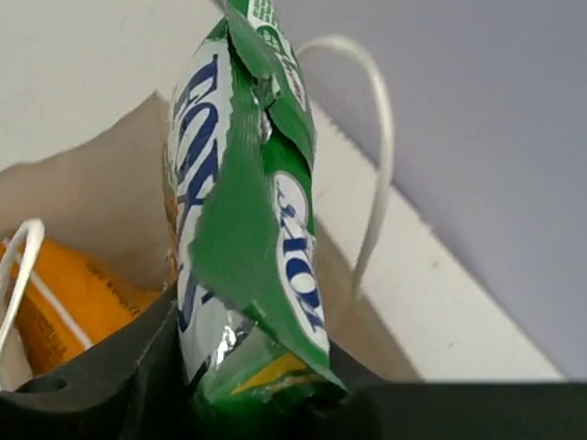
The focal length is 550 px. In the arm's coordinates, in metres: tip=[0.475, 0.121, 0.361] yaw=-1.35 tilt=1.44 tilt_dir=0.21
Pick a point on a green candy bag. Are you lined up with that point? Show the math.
Green candy bag: pixel (237, 206)
Going straight down, the gripper lands at: (228, 287)
Offset right in the image ≈ -0.004 m
Offset up in the image ≈ -0.016 m (measured parallel to the ground, though from here the point appears above the landing spot)
Image right, in the arm's axes = (cos(yaw), sin(yaw)) = (cos(-1.35), sin(-1.35)) = (0.219, -0.976)
Image up, in the arm's axes = (-sin(yaw), cos(yaw)) = (0.976, 0.219)
Move = offset right × image right + offset up × image up = -0.004 × (0.219, -0.976) + (-0.016) × (0.976, 0.219) = (-0.016, 0.000) m
Goal = tip + move = (0.475, 0.121) + (-0.016, 0.000) = (0.459, 0.121) m
Distance to move = √((-0.016)² + 0.000²) = 0.016 m
Lined up (within 0.02 m)? 0.016 < 0.02, so yes
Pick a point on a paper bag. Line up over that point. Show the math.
Paper bag: pixel (71, 185)
Going straight down, the gripper lands at: (228, 287)
Offset right in the image ≈ -0.071 m
Offset up in the image ≈ 0.093 m
Image right, in the arm's axes = (cos(yaw), sin(yaw)) = (cos(-1.35), sin(-1.35)) = (0.219, -0.976)
Image up, in the arm's axes = (-sin(yaw), cos(yaw)) = (0.976, 0.219)
Move = offset right × image right + offset up × image up = -0.071 × (0.219, -0.976) + 0.093 × (0.976, 0.219) = (0.075, 0.090) m
Goal = tip + move = (0.475, 0.121) + (0.075, 0.090) = (0.550, 0.211) m
Distance to move = √(0.075² + 0.090²) = 0.117 m
Lined up already (within 0.02 m)? 0.117 ≥ 0.02, so no
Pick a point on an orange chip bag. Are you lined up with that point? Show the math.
Orange chip bag: pixel (64, 303)
Going straight down, the gripper lands at: (228, 287)
Offset right in the image ≈ -0.083 m
Offset up in the image ≈ 0.065 m (measured parallel to the ground, though from here the point appears below the landing spot)
Image right, in the arm's axes = (cos(yaw), sin(yaw)) = (cos(-1.35), sin(-1.35)) = (0.219, -0.976)
Image up, in the arm's axes = (-sin(yaw), cos(yaw)) = (0.976, 0.219)
Move = offset right × image right + offset up × image up = -0.083 × (0.219, -0.976) + 0.065 × (0.976, 0.219) = (0.045, 0.095) m
Goal = tip + move = (0.475, 0.121) + (0.045, 0.095) = (0.520, 0.216) m
Distance to move = √(0.045² + 0.095²) = 0.105 m
Lined up (within 0.02 m)? 0.105 ≥ 0.02, so no
